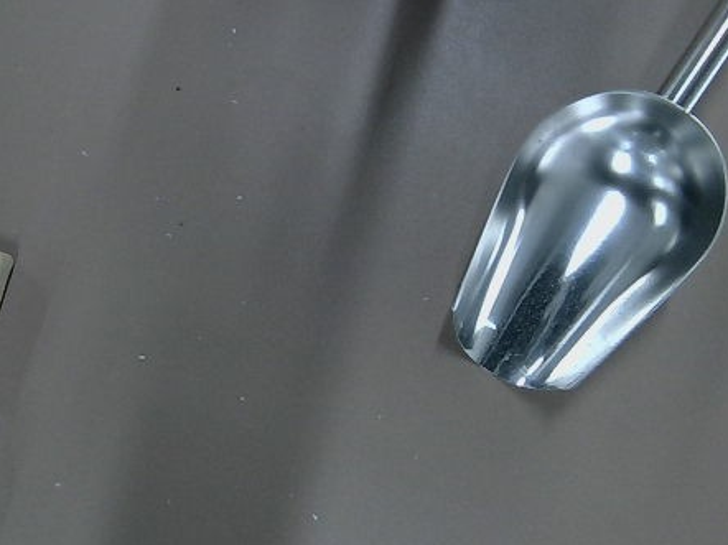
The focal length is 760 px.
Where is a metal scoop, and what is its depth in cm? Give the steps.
Pixel: (608, 209)
Endpoints: (580, 100), (717, 228)
Size in the image = √((717 - 580)² + (228 - 100)²) = 187 px
True size ≈ 8.5 cm
Depth = focal length · true size / size in the image = 760 · 8.5 / 187 = 34.5 cm
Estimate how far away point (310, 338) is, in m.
0.387
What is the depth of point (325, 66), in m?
0.404
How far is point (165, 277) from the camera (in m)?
0.393
